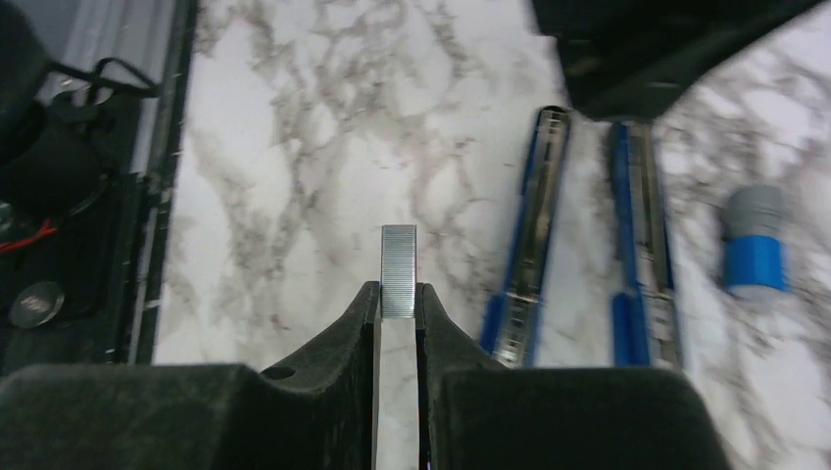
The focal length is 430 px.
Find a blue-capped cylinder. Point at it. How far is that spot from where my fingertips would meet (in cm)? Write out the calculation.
Where the fingertips would meet: at (402, 291), depth: about 14.9 cm
Blue-capped cylinder: at (754, 211), depth: about 24.8 cm
Forward = object depth - fingertip depth = 24.8 - 14.9 = 9.9 cm
Right of the fingertips: about 20.3 cm
Down from the fingertips: about -3.5 cm
Total distance = sqrt(forward^2 + right^2 + down^2) = sqrt(9.9^2 + 20.3^2 + (-3.5)^2) = 22.9 cm
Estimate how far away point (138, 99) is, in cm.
34.7
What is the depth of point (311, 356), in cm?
8.2
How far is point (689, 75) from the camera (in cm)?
16.4
